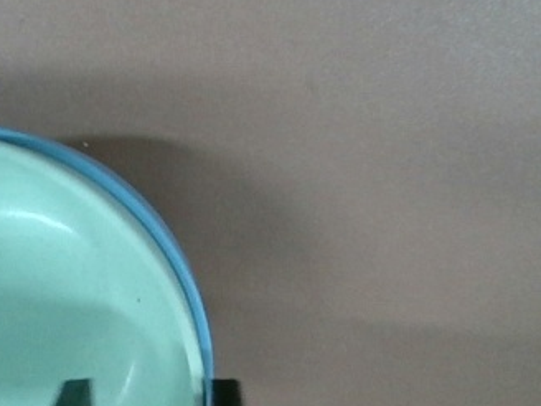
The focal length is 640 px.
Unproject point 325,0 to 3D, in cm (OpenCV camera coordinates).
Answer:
(1.7, -6.3, 20.1)

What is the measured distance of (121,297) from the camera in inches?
7.94

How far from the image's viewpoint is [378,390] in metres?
0.233

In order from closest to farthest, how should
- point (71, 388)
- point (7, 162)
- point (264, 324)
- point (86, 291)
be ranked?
point (71, 388) → point (7, 162) → point (86, 291) → point (264, 324)

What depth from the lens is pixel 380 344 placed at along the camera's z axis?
0.229 metres

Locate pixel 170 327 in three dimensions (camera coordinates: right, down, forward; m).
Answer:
(-0.030, 0.037, 0.191)

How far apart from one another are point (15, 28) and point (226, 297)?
0.117m

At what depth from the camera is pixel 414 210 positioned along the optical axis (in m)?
0.217

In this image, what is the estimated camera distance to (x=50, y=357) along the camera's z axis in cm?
20.7

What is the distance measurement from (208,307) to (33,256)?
0.063 metres

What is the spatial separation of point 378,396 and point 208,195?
0.307 ft

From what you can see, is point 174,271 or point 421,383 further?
point 421,383

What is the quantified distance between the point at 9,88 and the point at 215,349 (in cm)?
11.6

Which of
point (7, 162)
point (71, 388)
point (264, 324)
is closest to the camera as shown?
point (71, 388)

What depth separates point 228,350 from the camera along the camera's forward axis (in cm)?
23.0

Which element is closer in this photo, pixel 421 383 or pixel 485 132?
pixel 485 132

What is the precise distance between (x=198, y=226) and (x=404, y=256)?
70mm

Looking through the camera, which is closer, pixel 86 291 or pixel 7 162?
pixel 7 162

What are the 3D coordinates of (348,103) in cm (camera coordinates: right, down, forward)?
(2.5, -3.2, 20.9)

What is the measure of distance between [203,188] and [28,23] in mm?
80

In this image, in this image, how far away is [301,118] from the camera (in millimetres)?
210

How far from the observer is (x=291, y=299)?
0.225 m

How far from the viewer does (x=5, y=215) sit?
0.641 feet
